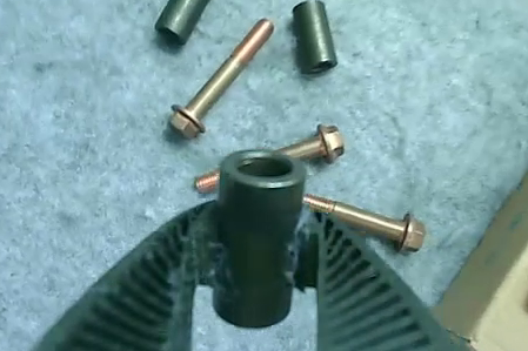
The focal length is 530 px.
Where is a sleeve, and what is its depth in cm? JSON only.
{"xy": [259, 189], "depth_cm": 10.6}
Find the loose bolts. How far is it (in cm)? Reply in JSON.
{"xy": [361, 221], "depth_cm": 25.8}
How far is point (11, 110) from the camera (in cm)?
26.2
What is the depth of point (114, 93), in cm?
26.9
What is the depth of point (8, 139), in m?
0.259
